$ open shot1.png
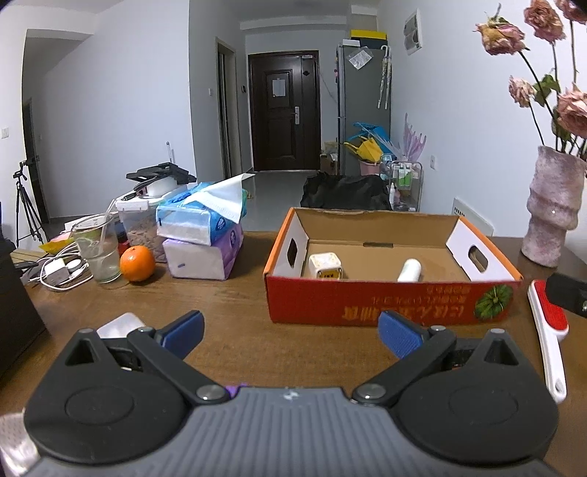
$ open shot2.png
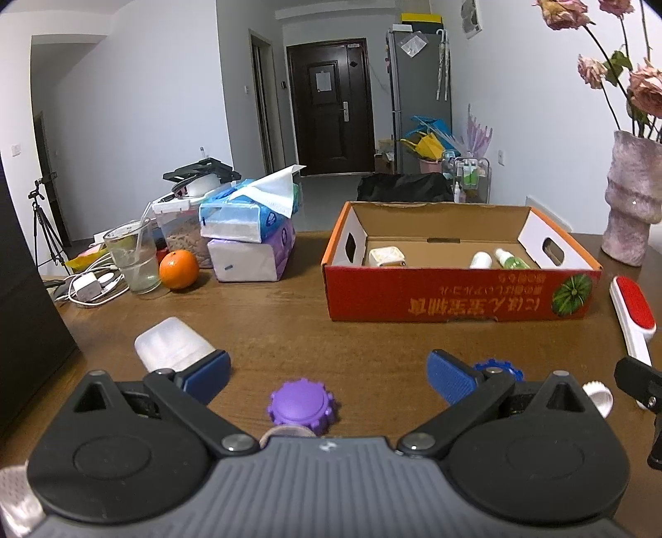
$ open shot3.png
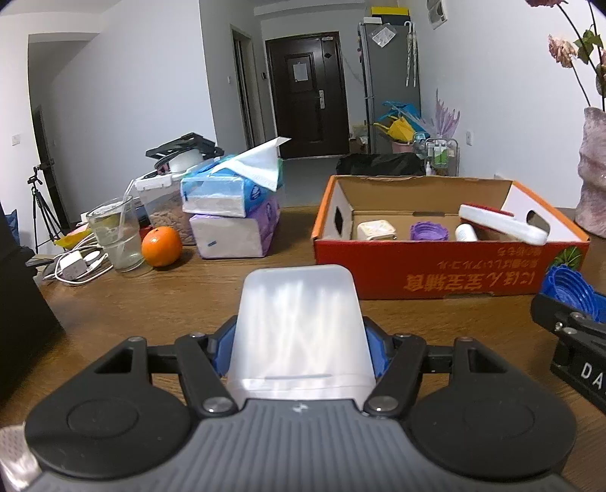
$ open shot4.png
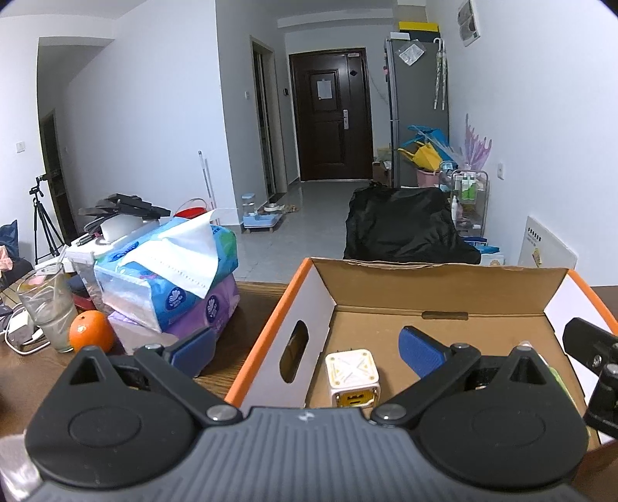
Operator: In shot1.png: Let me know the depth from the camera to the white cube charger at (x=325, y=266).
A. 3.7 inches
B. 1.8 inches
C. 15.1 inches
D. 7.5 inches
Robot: C.
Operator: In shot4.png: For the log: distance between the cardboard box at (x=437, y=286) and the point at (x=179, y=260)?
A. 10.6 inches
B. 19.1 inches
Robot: A.
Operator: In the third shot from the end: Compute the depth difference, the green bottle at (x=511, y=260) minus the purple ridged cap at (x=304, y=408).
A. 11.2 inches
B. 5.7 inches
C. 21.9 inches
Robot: B.
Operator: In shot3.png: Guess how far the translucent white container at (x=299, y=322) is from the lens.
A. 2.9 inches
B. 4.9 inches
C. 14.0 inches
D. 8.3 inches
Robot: B.
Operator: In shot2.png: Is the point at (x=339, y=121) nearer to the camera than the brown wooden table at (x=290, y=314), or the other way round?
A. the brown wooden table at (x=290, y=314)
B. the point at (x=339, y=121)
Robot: A.
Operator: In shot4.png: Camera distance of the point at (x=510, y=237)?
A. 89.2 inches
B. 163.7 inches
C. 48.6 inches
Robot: C.
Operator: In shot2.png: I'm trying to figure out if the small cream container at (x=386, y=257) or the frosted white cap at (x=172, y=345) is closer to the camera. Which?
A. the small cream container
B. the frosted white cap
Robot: B.
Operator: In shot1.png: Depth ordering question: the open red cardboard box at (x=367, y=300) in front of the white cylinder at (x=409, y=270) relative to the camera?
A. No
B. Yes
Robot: B.
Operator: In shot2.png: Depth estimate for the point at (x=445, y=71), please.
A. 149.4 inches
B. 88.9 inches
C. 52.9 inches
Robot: B.
